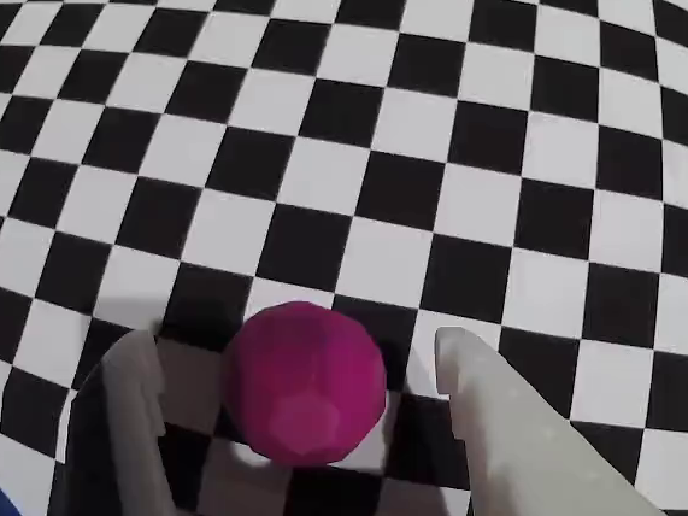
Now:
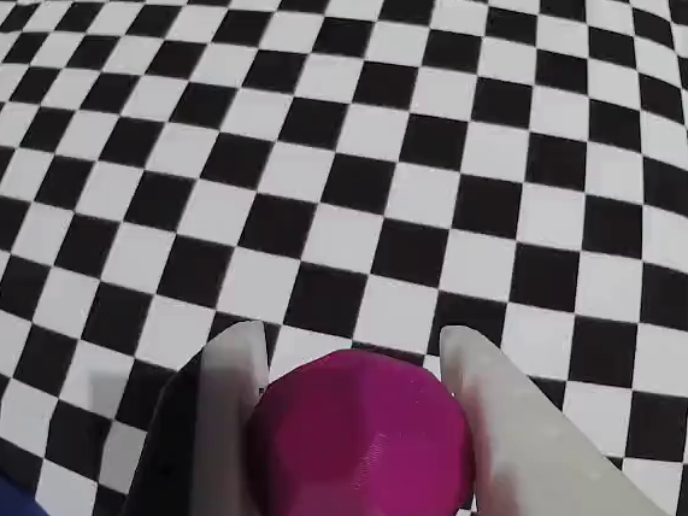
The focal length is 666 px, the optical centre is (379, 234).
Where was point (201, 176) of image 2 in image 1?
[166, 110]
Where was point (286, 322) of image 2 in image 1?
[259, 274]
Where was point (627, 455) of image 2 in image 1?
[647, 425]
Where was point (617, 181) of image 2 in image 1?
[633, 112]
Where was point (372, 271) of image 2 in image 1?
[357, 213]
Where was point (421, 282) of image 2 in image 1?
[413, 225]
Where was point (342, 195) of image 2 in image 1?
[323, 127]
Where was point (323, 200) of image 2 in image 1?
[301, 133]
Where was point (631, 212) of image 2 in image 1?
[650, 147]
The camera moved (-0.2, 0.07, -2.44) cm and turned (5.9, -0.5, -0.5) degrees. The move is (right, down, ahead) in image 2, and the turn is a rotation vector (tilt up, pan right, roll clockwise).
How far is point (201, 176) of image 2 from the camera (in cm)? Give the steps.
Same point in image 1: (166, 110)
Lens distortion: too large to triangulate
Depth by eye ≈ 20.5 cm
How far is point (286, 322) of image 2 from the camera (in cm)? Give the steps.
Same point in image 1: (259, 274)
Lens distortion: small
With the camera's turn undone = (259, 274) rotated by (-5.9, 0.5, 0.5) degrees = (263, 342)
Disparity in x = 263 - 286 = -23 px
Pixels from centre = 263 - 379 = -116 px
Depth = (focal length × move right - pixels from centre × move ahead) / disparity = (666 × (-0.2) - (-116) × (-2.44)) / (-23) = (-133.2 - 283.04) / (-23) = -416.24 / (-23) = 18.1 cm
